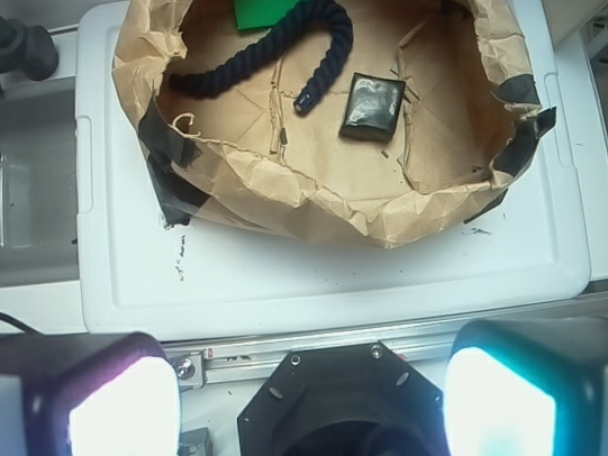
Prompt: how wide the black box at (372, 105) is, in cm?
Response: about 4.0 centimeters

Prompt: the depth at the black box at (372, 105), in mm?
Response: about 286 millimeters

